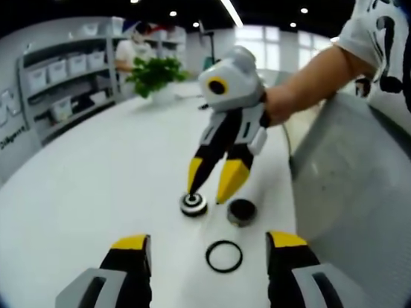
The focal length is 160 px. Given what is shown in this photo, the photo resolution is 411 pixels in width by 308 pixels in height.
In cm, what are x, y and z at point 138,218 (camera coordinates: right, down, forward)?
(-10.6, 10.0, 21.9)

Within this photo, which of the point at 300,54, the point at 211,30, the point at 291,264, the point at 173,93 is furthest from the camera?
the point at 211,30

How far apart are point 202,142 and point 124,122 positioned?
0.599 meters

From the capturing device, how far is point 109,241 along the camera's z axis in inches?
6.97

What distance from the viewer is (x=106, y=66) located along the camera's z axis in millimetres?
1702

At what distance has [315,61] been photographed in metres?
0.208

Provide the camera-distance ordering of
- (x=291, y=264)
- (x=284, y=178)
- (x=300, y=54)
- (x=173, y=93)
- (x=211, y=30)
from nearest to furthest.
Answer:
(x=291, y=264)
(x=284, y=178)
(x=173, y=93)
(x=300, y=54)
(x=211, y=30)

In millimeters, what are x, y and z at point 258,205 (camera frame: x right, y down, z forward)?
(84, 81, 230)

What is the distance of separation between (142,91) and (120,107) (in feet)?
1.322

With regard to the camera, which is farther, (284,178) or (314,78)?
(284,178)

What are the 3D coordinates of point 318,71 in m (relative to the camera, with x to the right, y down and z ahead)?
(0.204, -0.154, 0.205)

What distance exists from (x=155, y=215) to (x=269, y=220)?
175 millimetres

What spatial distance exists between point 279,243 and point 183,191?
0.207 metres

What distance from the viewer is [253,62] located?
6.77 inches

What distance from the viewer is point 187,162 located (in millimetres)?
348

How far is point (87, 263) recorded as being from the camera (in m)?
0.137

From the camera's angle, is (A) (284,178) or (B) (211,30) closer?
(A) (284,178)

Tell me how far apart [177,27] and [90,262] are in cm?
480.8

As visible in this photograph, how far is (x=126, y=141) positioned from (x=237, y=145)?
16.55 inches

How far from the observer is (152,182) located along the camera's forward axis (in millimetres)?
294

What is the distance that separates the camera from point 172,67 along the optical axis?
2.383 ft

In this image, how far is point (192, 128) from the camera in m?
0.516

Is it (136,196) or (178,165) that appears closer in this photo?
(136,196)
